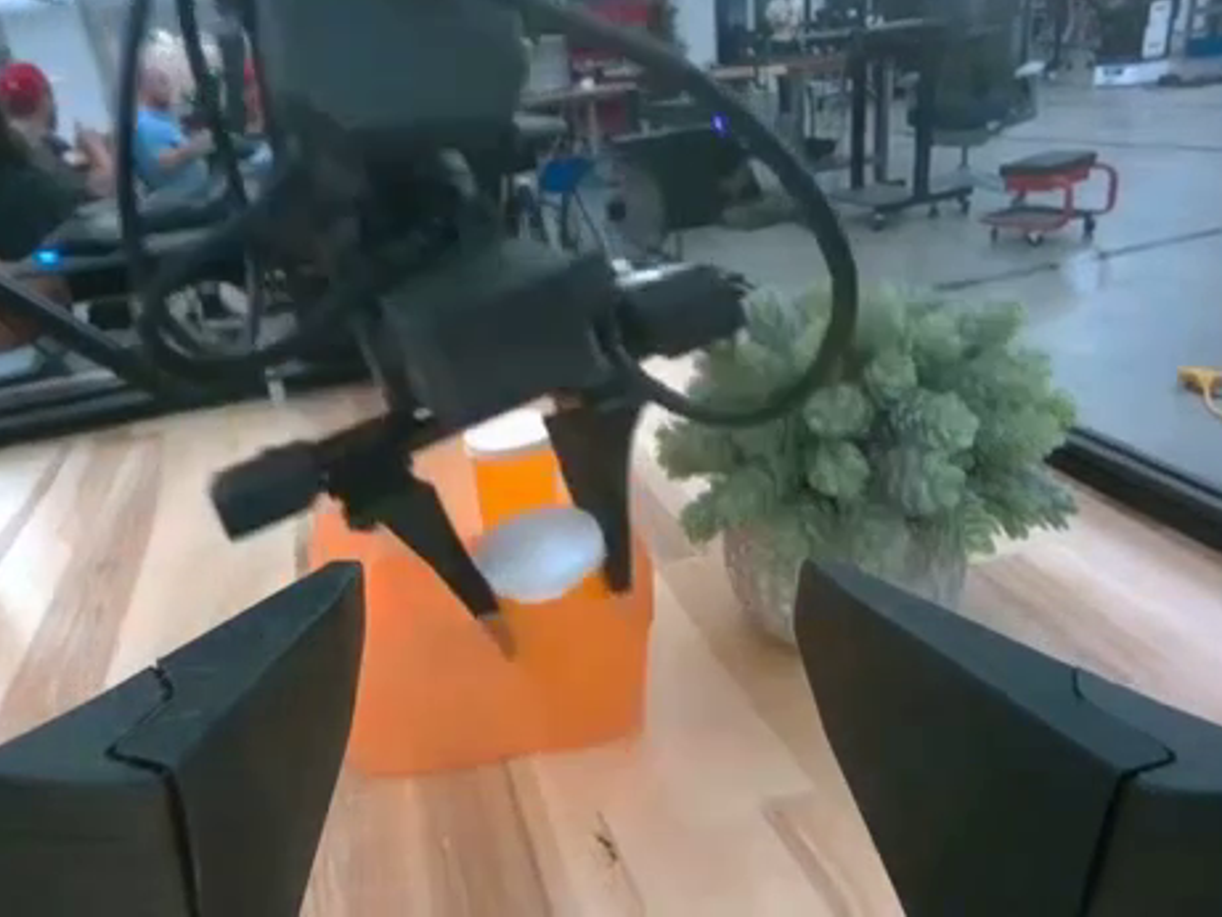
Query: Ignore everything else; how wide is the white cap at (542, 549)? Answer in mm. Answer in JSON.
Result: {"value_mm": 41}
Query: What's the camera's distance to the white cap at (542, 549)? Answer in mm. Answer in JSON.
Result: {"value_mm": 297}
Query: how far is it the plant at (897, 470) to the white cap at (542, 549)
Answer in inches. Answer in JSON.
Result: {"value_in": 4.8}
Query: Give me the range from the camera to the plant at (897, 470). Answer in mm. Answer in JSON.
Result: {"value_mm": 287}
